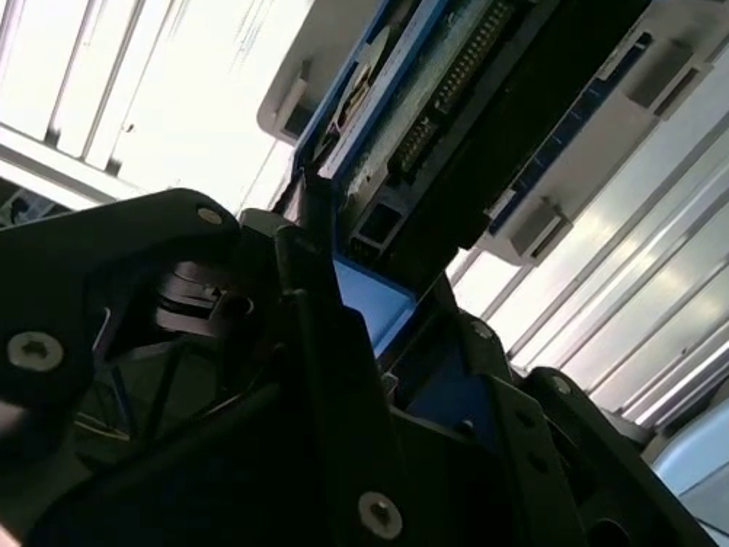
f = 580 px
Query: How much more distant than the spot at pixel 224,506 is the spot at pixel 571,69? (Unit: centimeters)
Result: 4.7 cm
Query: How much more distant than the spot at pixel 470,98 is the spot at pixel 642,264? (Unit: centimeters)
Result: 30.0 cm
Query: How much more distant than the spot at pixel 258,506 is the spot at pixel 550,85? (Unit: centimeters)
Result: 4.6 cm
